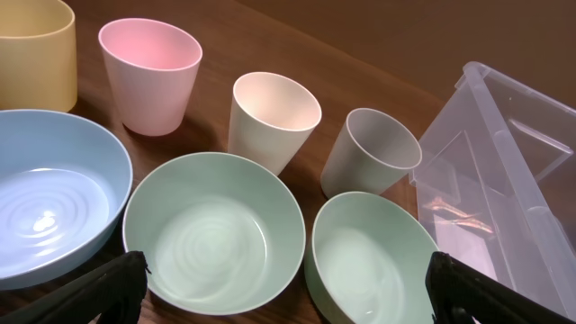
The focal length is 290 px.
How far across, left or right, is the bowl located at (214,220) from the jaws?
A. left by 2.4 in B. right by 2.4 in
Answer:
A. left by 2.4 in
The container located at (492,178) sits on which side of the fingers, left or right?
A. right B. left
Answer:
A. right
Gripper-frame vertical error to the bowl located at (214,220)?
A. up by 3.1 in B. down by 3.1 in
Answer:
B. down by 3.1 in
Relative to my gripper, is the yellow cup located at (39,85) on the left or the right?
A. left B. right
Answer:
A. left
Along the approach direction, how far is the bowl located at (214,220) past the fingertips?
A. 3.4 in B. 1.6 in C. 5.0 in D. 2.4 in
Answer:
C. 5.0 in
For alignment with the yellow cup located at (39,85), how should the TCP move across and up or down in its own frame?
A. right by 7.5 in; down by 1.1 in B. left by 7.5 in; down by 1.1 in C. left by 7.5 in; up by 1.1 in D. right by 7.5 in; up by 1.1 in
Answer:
C. left by 7.5 in; up by 1.1 in
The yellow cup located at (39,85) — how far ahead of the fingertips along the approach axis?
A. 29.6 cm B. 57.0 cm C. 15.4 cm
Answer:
C. 15.4 cm
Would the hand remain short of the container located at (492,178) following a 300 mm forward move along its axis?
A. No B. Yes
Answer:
A. No
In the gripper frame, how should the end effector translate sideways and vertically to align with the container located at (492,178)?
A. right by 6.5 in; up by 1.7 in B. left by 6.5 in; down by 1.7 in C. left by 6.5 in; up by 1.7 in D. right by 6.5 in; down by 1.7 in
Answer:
D. right by 6.5 in; down by 1.7 in
